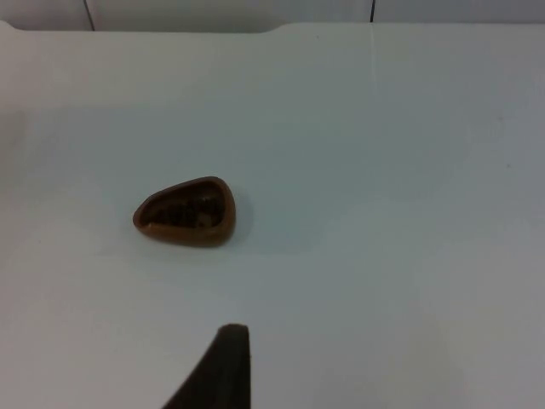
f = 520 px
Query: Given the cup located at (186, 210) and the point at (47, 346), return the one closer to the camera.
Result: point at (47, 346)
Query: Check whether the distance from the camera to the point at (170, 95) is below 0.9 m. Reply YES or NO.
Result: YES.
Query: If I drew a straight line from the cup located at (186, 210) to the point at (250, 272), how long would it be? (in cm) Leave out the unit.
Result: 9.4
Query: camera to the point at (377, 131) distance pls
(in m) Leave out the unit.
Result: 0.583
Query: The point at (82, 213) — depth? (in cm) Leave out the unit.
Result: 51.4
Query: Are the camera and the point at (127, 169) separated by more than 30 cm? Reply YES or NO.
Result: YES.
